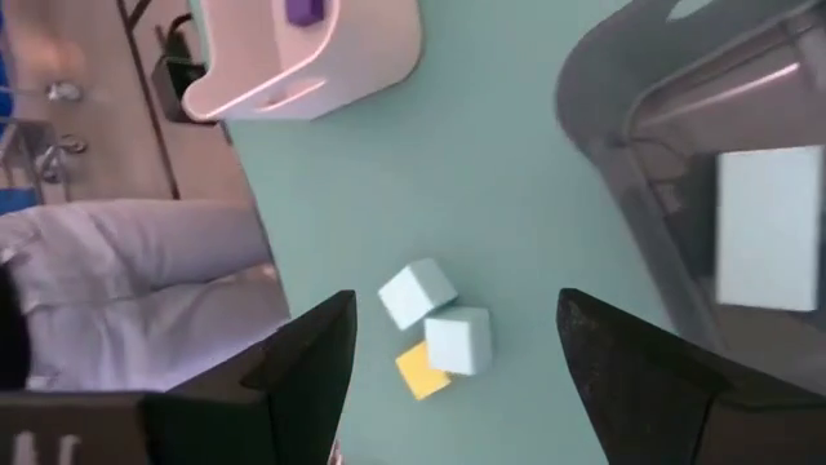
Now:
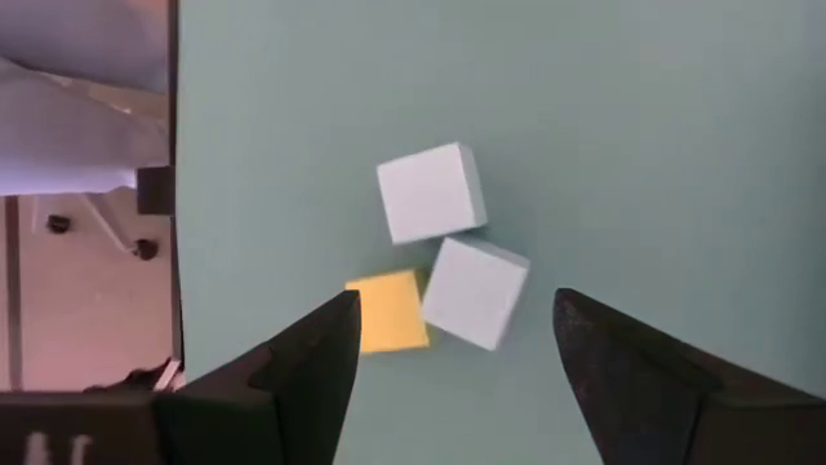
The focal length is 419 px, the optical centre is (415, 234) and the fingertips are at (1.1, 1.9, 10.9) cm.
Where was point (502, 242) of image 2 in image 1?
[472, 302]
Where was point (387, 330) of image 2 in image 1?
[423, 382]
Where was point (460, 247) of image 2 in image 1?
[433, 321]
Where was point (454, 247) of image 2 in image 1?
[431, 322]
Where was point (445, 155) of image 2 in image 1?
[407, 271]
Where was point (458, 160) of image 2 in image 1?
[411, 272]
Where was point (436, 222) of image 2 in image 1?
[416, 312]
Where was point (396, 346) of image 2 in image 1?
[432, 391]
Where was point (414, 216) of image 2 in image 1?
[407, 311]
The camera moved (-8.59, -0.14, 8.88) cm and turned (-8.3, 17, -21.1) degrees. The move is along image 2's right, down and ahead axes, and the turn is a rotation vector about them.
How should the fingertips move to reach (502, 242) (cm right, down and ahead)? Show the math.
Same point in image 1: (472, 302)
Lens distortion: small
Corrected for the turn = (472, 302) rotated by (8.3, -17, 21.1) degrees = (332, 235)
Parallax in x = 332 - 502 = -170 px
Pixels from centre = 332 - 415 = -83 px
Depth = (focal length * move right - pixels from centre * move ahead) / parallax = (419 * (-8.59) - (-83) * 8.88) / (-170) = (-3599.21 - (-737.04)) / (-170) = -2862.17 / (-170) = 16.8 cm
Right of the camera = (x - centre x) * depth / focal length = (502 - 415) * 16.8 / 419 = 3.5 cm
Down from the camera = (y - centre y) * depth / focal length = (242 - 234) * 16.8 / 419 = 0.3 cm
Offset = (right, down, depth) - fingertips = (3.5, 0.3, 16.8) - (1.1, 1.9, 10.9) = (2.4, -1.6, 5.9) cm
Is that point where the fingertips would close? no
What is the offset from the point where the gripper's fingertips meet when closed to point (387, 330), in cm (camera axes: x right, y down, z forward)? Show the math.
Same point in image 1: (423, 382)
Lens distortion: small
Corrected for the turn = (423, 382) rotated by (8.3, -17, 21.1) degrees = (256, 294)
Parallax in x = 256 - 387 = -131 px
Pixels from centre = 256 - 415 = -159 px
Depth = (focal length * move right - pixels from centre * move ahead) / parallax = (419 * (-8.59) - (-159) * 8.88) / (-131) = (-3599.21 - (-1411.92)) / (-131) = -2187.29 / (-131) = 16.7 cm
Right of the camera = (x - centre x) * depth / focal length = (387 - 415) * 16.7 / 419 = -1.1 cm
Down from the camera = (y - centre y) * depth / focal length = (330 - 234) * 16.7 / 419 = 3.8 cm
Offset = (right, down, depth) - fingertips = (-1.1, 3.8, 16.7) - (1.1, 1.9, 10.9) = (-2.2, 1.9, 5.8) cm
Is that point where the fingertips would close? no
